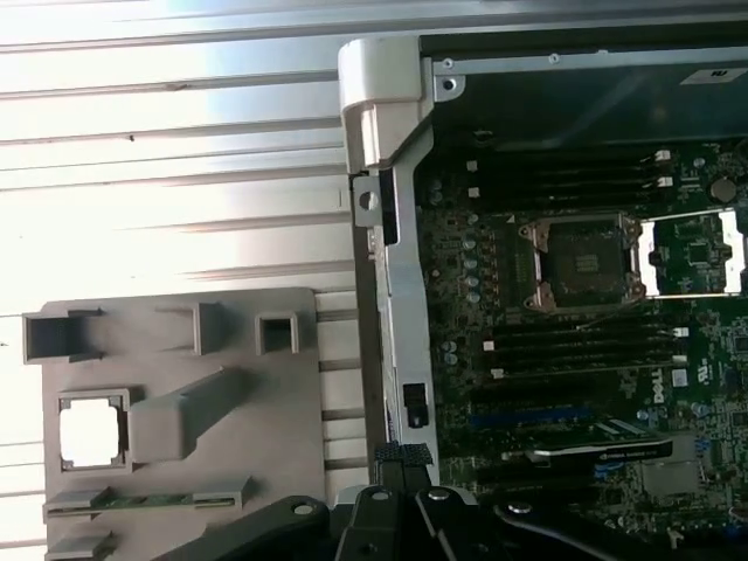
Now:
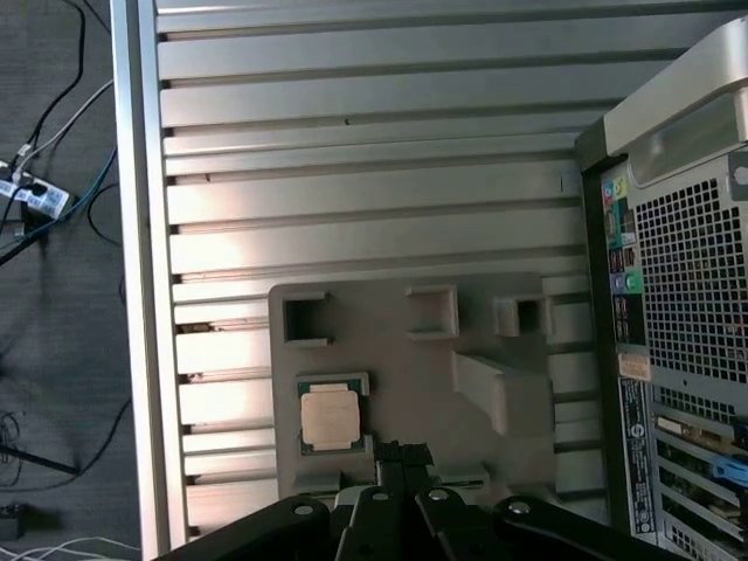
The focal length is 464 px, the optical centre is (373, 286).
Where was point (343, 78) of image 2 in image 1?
[123, 96]
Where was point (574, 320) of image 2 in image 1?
[350, 337]
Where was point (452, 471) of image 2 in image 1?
[210, 488]
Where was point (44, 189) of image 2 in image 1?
out of view
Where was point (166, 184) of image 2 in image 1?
out of view
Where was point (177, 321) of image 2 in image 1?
out of view
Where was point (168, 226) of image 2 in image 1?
out of view
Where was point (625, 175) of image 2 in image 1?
hidden
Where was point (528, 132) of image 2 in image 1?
[309, 148]
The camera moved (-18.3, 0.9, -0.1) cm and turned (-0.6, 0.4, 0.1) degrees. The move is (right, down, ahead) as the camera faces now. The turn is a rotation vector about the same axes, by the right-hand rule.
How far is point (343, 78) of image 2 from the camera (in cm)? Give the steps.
Match in image 1: (123, 96)
Lens distortion: small
With the camera's turn undone = (123, 96) rotated by (0.6, -0.4, -0.1) degrees = (117, 90)
Shift in x = 117 − 343 = -226 px
Pixels from centre = 117 − 373 = -256 px
Depth = (focal length × move right − pixels from centre × move ahead) ÷ shift = (464 × (-18.3) − (-256) × (-0.1)) ÷ (-226) = (-8491.2 − 25.6) ÷ (-226) = -8516.8 ÷ (-226) = 37.7 cm
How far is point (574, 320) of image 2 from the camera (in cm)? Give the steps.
Match in image 1: (350, 337)
Lens distortion: small
With the camera's turn undone = (350, 337) rotated by (0.6, -0.4, -0.1) degrees = (347, 332)
Shift in x = 347 − 574 = -227 px
Pixels from centre = 347 − 373 = -26 px
Depth = (focal length × move right − pixels from centre × move ahead) ÷ shift = (464 × (-18.3) − (-26) × (-0.1)) ÷ (-227) = (-8491.2 − 2.6) ÷ (-227) = -8493.8 ÷ (-227) = 37.4 cm
